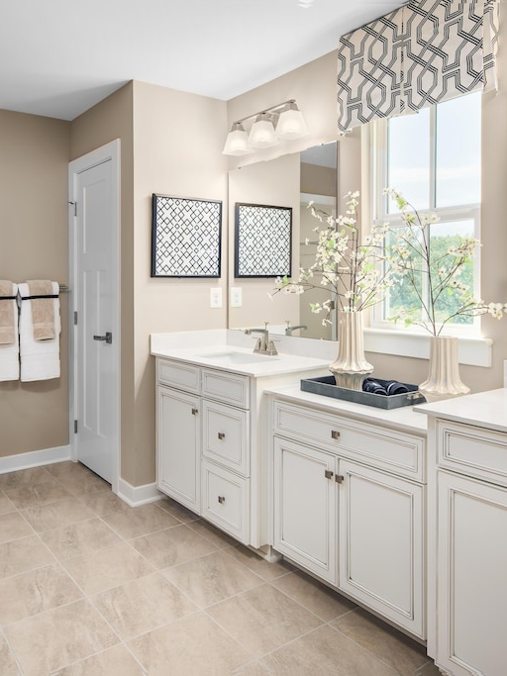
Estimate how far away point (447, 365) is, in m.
2.021
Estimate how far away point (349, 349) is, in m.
2.379
